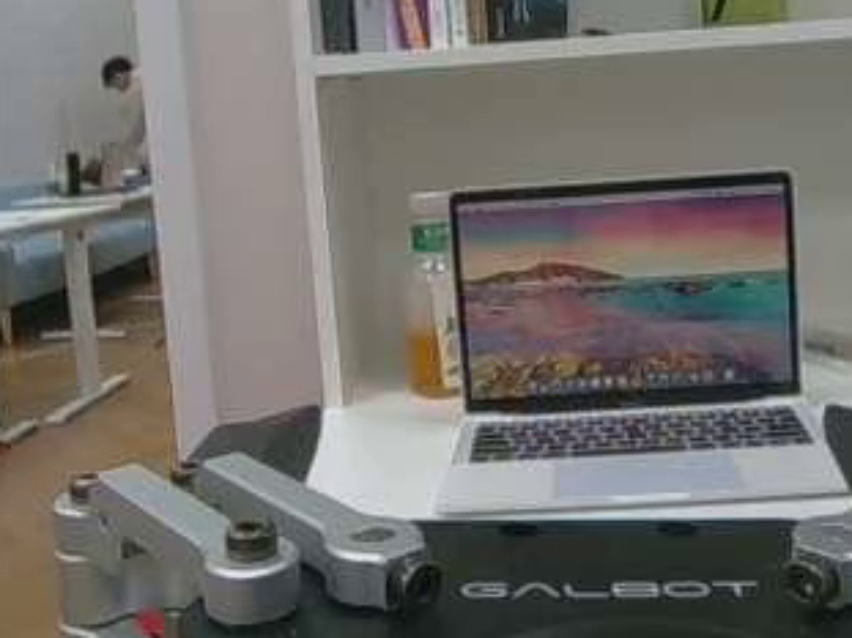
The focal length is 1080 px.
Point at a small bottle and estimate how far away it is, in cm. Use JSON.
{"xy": [434, 329], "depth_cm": 104.4}
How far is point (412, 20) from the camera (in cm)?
105.7
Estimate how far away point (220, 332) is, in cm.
127.8
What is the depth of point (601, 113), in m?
1.232
